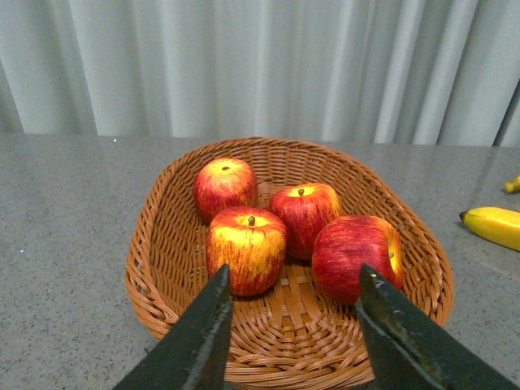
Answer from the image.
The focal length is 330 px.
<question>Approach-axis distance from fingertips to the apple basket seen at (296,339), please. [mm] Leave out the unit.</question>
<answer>79</answer>
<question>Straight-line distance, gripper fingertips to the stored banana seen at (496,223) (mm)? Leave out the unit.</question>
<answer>372</answer>
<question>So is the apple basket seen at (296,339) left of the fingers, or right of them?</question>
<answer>right</answer>
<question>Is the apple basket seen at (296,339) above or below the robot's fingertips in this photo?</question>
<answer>below</answer>
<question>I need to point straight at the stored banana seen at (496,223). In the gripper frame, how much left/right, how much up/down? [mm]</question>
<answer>261 to the right and 138 down</answer>
